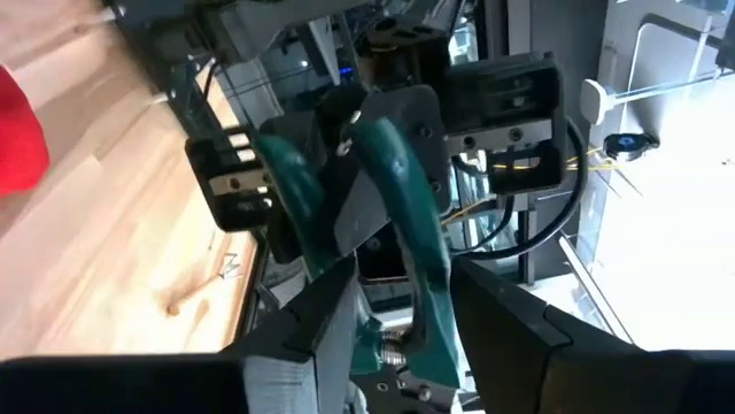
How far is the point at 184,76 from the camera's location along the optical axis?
0.531 m

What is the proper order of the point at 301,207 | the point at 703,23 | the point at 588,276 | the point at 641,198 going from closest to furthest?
1. the point at 301,207
2. the point at 703,23
3. the point at 641,198
4. the point at 588,276

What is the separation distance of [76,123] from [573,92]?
12.651 ft

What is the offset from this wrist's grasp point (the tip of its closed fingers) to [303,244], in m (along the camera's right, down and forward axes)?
(-0.032, -0.007, 0.004)

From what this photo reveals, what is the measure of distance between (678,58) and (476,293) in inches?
141.01

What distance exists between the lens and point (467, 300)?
0.298 feet

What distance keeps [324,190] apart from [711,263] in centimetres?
373.8

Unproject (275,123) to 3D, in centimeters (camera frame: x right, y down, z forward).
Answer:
(-4.4, -3.7, 16.5)

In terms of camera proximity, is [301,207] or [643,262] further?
[643,262]

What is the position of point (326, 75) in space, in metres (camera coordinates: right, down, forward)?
(-0.161, -0.437, 1.236)

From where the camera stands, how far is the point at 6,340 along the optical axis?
0.270 m

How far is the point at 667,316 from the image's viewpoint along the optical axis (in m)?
3.364

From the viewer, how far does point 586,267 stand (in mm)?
4308

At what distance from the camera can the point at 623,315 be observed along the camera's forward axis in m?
3.985

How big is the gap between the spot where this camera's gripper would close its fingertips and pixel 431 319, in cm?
1.9

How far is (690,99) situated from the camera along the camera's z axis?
2.661 metres

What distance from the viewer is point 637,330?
149.05 inches

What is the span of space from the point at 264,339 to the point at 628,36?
4026 mm

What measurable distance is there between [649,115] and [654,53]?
0.486 metres

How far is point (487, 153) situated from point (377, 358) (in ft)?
0.373

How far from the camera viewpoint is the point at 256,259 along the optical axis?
683mm

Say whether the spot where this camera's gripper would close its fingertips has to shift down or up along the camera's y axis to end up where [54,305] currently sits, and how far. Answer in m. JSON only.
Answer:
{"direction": "down", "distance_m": 0.063}

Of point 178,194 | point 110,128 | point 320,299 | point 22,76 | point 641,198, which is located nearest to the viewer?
point 320,299

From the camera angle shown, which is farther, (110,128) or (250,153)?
(110,128)

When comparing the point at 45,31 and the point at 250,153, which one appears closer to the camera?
the point at 250,153

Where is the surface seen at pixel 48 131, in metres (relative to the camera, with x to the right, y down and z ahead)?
(-0.299, -0.069, 0.338)

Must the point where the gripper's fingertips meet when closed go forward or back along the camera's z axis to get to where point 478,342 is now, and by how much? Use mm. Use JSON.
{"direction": "back", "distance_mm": 23}
